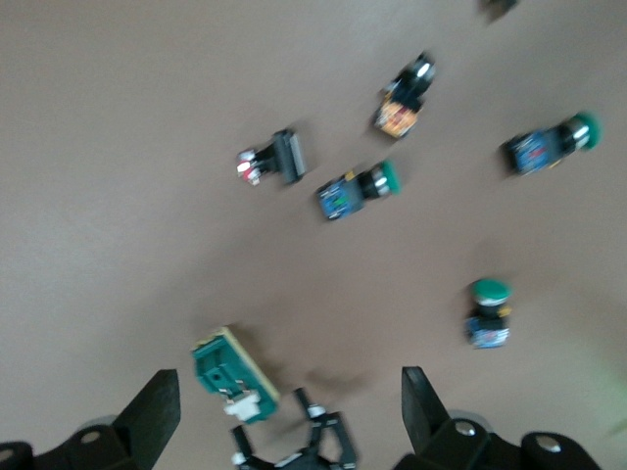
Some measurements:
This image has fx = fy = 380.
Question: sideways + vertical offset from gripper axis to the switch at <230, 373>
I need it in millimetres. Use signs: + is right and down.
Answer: (-81, 121)

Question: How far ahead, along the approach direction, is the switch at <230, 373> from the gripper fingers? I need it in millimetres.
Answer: 243

